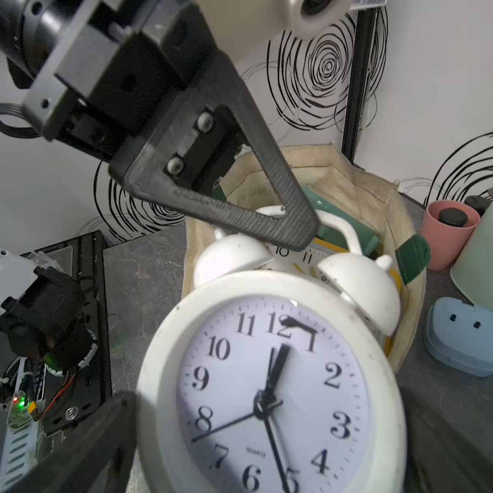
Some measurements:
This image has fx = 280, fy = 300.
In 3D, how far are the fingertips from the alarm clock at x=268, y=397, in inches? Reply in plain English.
Straight-line range from the fingertips to the alarm clock at x=268, y=397: 0.3in.
